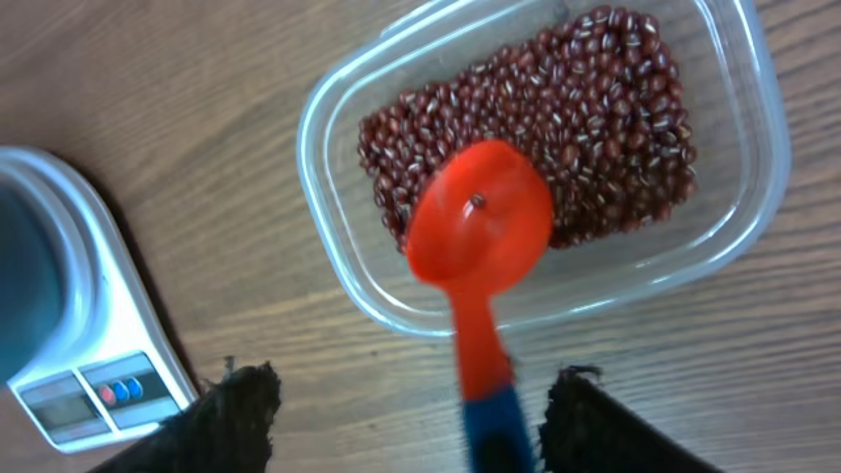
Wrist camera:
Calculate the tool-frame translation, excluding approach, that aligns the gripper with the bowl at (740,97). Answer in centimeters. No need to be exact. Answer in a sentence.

You'd move 10 cm right and 6 cm up.

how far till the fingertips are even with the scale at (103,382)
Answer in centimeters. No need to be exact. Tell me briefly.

Still 16 cm.

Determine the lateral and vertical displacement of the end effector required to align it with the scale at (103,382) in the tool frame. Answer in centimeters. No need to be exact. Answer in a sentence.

Shift 23 cm left and 15 cm down.

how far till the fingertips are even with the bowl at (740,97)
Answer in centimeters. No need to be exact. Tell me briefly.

Still 7 cm.

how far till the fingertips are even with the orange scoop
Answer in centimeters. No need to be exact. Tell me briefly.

Still 7 cm.

